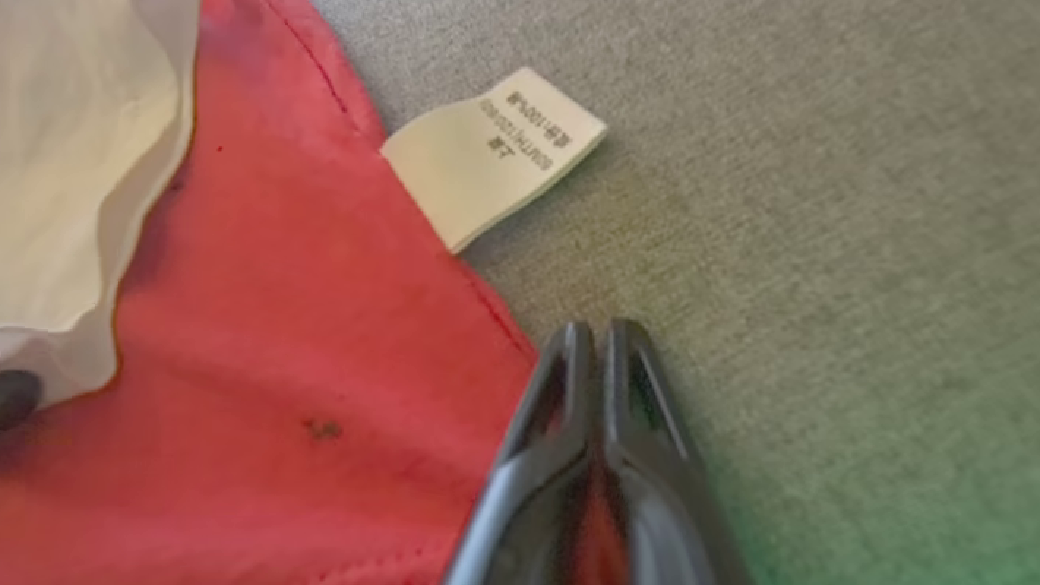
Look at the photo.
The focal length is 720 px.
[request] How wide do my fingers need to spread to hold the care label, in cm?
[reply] It's about 3 cm across.
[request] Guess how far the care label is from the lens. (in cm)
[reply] Close to 12 cm.
